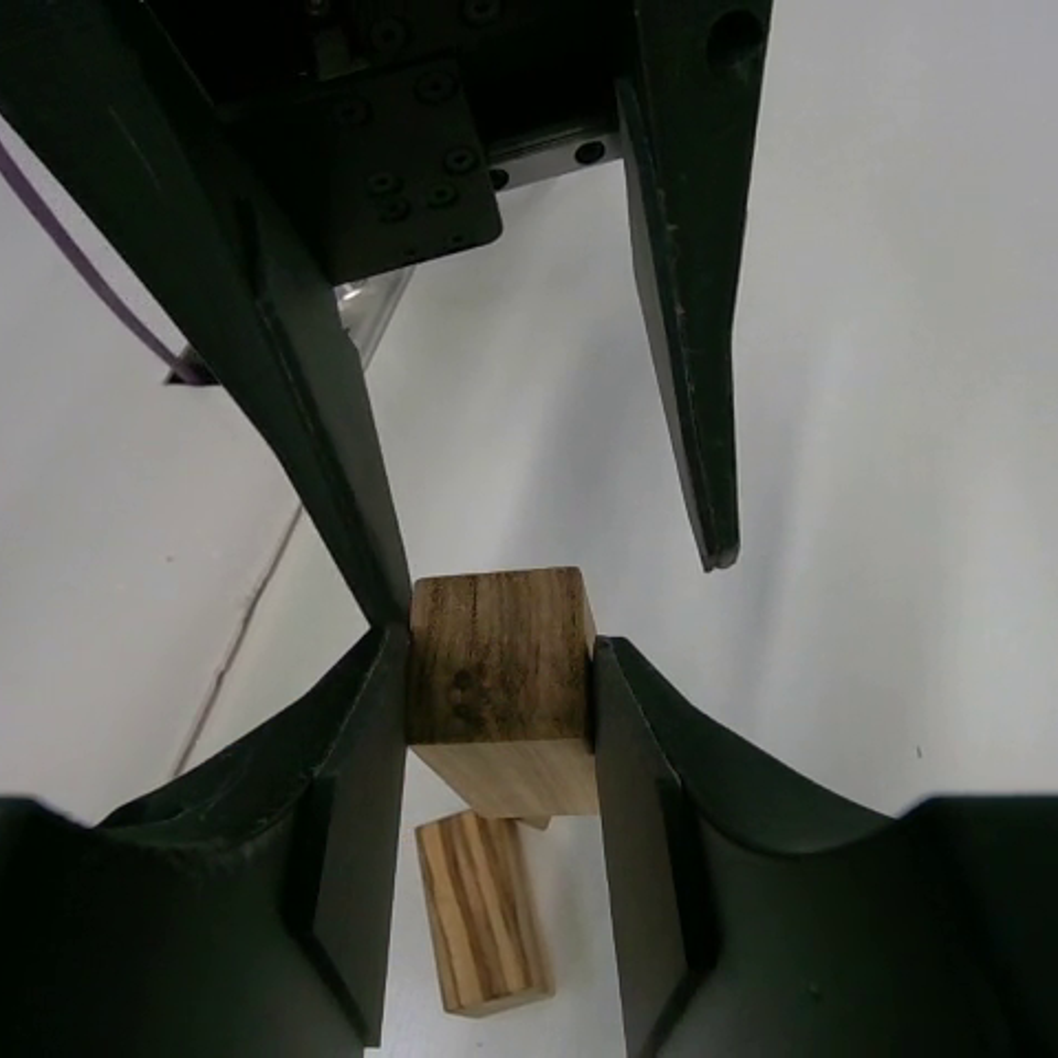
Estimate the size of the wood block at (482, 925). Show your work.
Physical span ≈ 6.0 cm
Endpoints: (457, 816), (501, 1007)
Span in the image = √((501 - 457)² + (1007 - 816)²) = 196 px
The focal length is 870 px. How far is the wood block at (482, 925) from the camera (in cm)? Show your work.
Depth = focal length × physical span / span in the image = 870 × 6.0 / 196 = 26.6 cm
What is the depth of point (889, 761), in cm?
29.1
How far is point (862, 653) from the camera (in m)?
0.313
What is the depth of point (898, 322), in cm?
38.4
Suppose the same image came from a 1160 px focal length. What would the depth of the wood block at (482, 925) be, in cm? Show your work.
Depth = focal length × physical span / span in the image = 1160 × 6.0 / 196 = 35.5 cm
